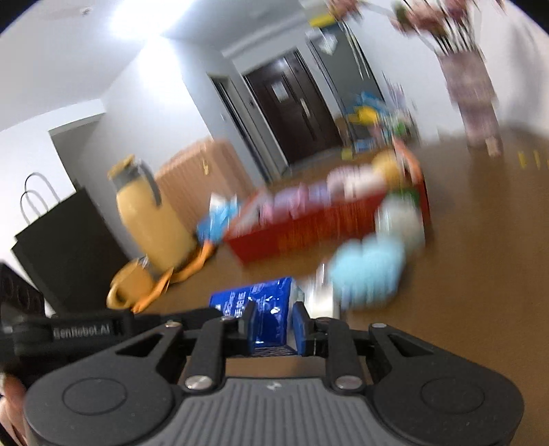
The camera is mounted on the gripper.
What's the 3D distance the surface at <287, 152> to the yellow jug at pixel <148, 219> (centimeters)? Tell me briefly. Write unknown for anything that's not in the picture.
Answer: Best guess: 454.2 centimetres.
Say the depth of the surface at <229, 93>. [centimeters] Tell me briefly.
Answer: About 365.2 centimetres.
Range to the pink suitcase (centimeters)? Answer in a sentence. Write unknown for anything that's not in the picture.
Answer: unknown
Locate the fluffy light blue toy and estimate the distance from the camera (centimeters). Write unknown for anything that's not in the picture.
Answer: <367, 270>, 24.2 centimetres
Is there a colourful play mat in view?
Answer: No.
